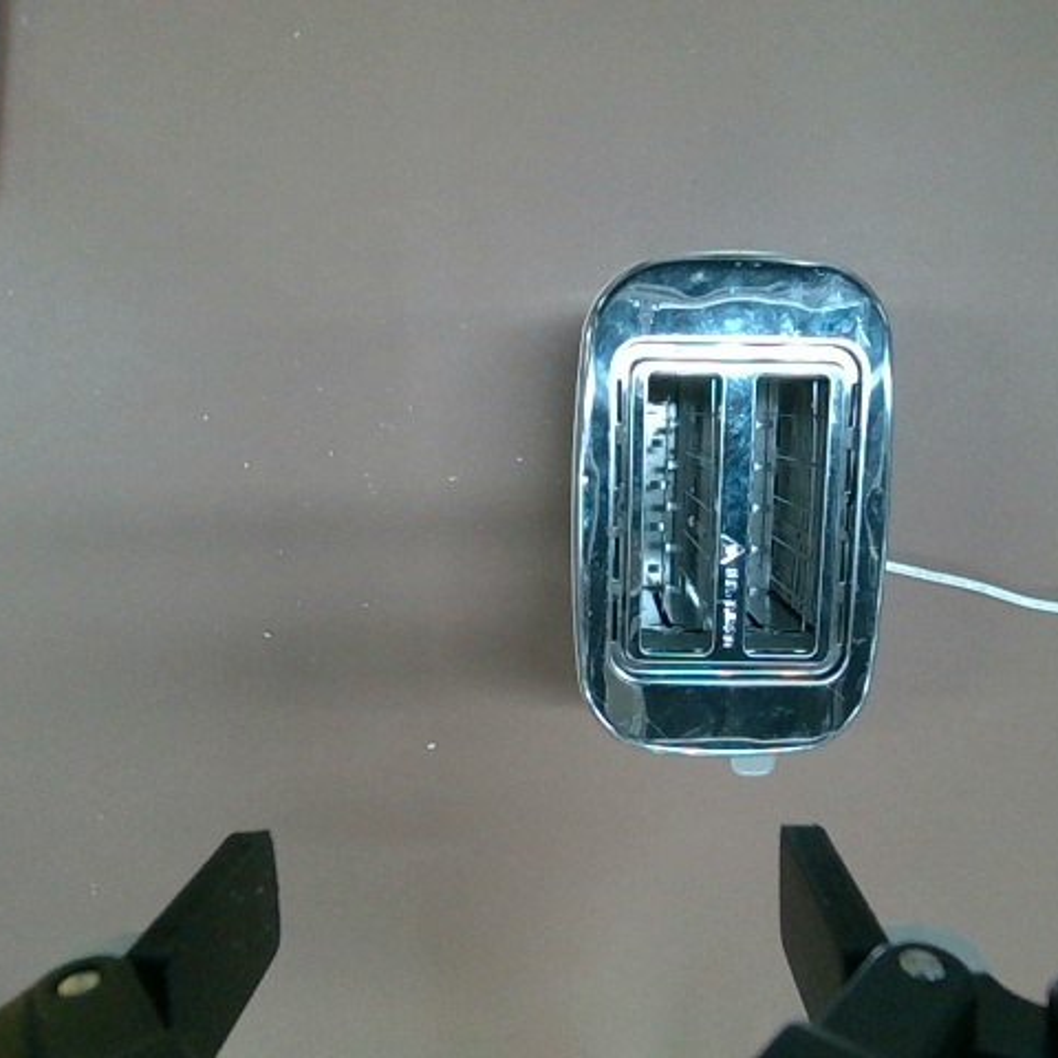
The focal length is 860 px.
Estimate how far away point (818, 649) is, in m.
0.43
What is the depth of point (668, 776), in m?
0.62
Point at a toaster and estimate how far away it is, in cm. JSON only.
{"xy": [737, 530], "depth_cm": 42.1}
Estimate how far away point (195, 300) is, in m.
0.57
